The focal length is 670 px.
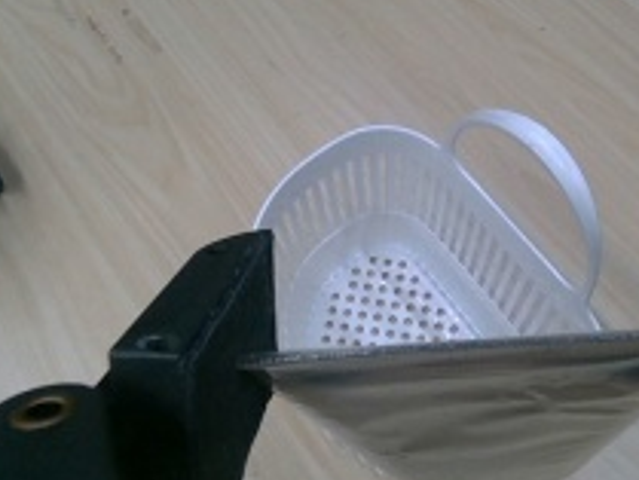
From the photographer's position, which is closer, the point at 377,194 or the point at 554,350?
the point at 554,350

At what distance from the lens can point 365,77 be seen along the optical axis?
44.8 cm

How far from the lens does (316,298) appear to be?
37.3 centimetres

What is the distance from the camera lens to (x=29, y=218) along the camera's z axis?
16.62 inches

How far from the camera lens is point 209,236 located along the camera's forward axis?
404mm

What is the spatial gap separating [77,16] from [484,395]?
491 mm

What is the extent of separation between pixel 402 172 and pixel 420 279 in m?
0.074

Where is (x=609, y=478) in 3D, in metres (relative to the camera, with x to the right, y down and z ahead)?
(0.145, 0.120, 0.318)

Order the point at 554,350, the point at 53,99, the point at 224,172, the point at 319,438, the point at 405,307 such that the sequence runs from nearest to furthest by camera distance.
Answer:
the point at 554,350 < the point at 319,438 < the point at 405,307 < the point at 224,172 < the point at 53,99

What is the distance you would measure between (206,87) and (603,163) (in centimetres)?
26.5

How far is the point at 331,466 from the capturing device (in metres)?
0.337

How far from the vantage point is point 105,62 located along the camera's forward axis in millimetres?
473

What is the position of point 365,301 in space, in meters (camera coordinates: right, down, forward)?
(0.027, 0.034, 0.377)

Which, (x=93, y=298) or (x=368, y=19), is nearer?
(x=93, y=298)

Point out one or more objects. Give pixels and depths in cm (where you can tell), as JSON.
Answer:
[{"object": "basket", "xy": [402, 227], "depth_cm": 36.9}, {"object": "pouch", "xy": [478, 417]}]

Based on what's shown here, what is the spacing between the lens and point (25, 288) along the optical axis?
400 mm

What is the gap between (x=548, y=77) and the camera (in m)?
0.435
